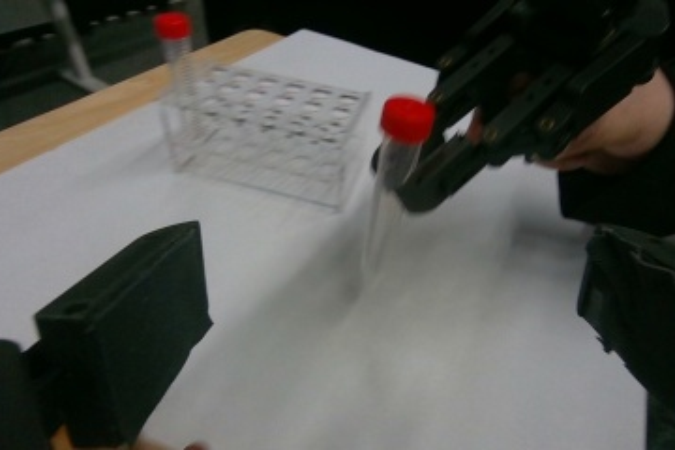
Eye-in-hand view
Could you tell me the width of the red cap at x=407, y=113 in metres? No need to be exact. Tell me briefly.

My estimate is 0.02m.

Camera distance of the red cap at x=407, y=113 in metres? No need to be exact. Tell me briefly.

About 0.16m.

